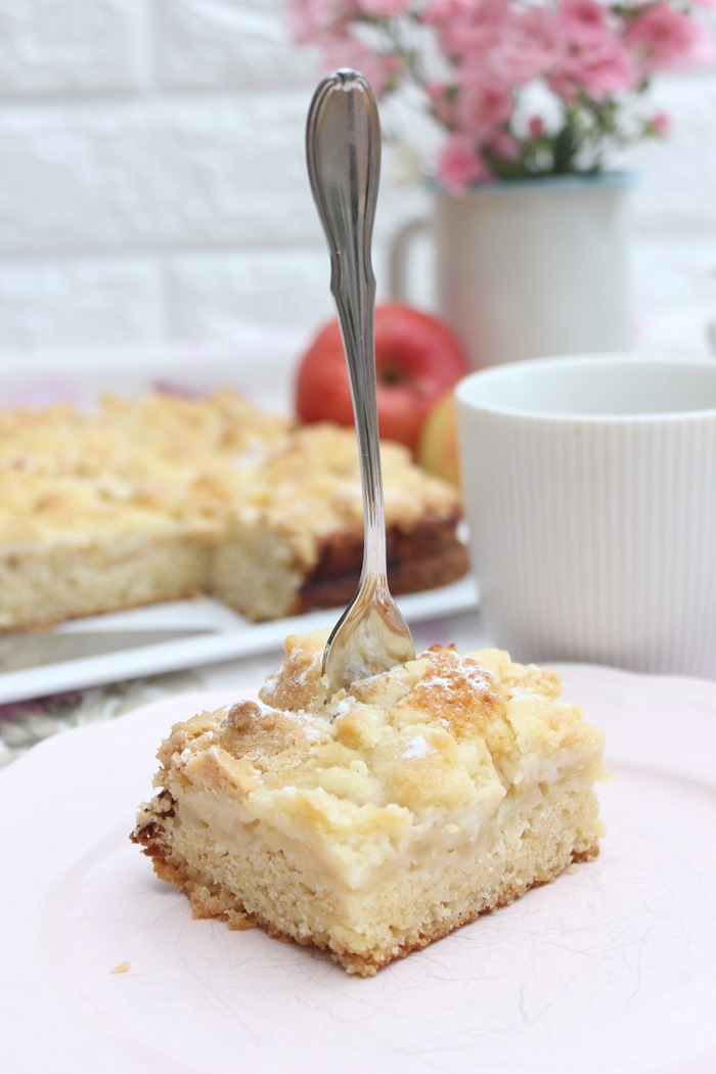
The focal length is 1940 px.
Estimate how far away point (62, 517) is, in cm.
58.8
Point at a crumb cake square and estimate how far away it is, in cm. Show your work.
Position in the image: (375, 801)
Edges: (131, 837), (601, 763)
Span in pixels = √((601 - 131)² + (837 - 763)²) = 476 px
Actual span ≈ 10.5 cm
Depth = focal length × actual span / span in pixels = 1940 × 10.5 / 476 = 42.8 cm
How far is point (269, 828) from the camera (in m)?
0.421
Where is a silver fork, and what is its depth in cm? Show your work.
Position in the image: (353, 298)
Edges: (341, 70), (370, 671)
Span in pixels = √((370 - 341)² + (671 - 70)²) = 602 px
Actual span ≈ 13.3 cm
Depth = focal length × actual span / span in pixels = 1940 × 13.3 / 602 = 42.9 cm
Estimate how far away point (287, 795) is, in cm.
41.5
